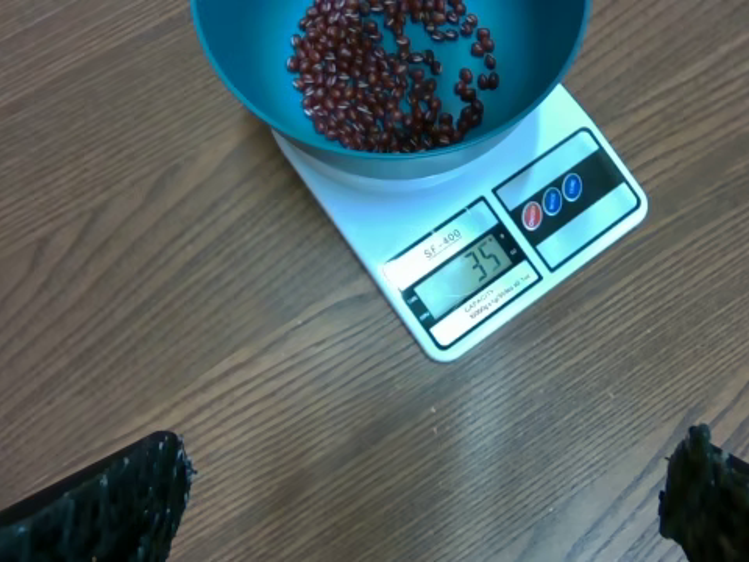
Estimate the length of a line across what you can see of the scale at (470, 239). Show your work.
Physical size ≈ 15.1 cm
Opposite edges: (356, 253), (574, 100)
Apparent size = √((574 - 356)² + (253 - 100)²) = 266 px
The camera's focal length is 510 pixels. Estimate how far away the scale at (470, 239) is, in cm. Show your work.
Distance = focal length · physical size / apparent size = 510 · 15.1 / 266 = 29.0 cm
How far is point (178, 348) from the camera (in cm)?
27.7
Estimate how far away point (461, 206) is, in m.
0.27
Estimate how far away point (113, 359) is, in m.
0.27
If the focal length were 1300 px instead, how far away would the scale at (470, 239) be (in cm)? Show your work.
Distance = focal length · physical size / apparent size = 1300 · 15.1 / 266 = 73.8 cm
